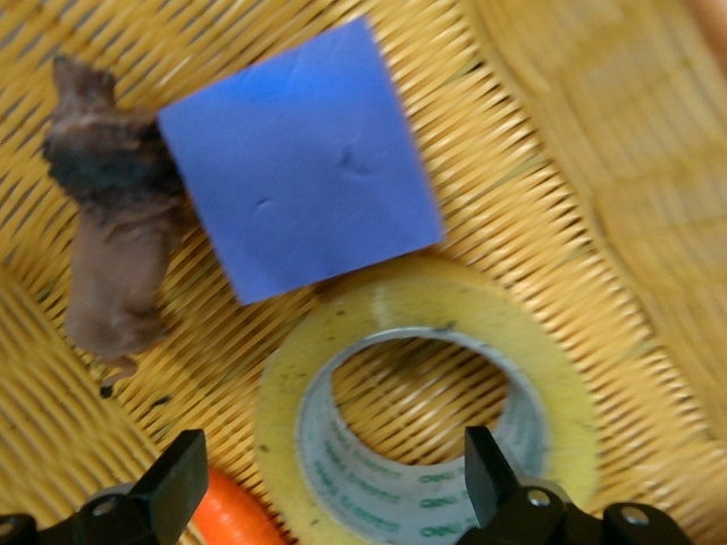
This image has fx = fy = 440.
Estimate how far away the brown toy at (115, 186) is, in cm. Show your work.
True size ~ 9.1 cm
Edges: (101, 70), (137, 353)
Apparent size = sqrt((137 - 101)**2 + (353 - 70)**2) = 285 px
Depth = focal length * true size / apparent size = 440 * 9.1 / 285 = 14.0 cm
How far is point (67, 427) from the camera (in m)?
0.181
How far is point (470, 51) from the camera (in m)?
0.150
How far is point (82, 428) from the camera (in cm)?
18.4
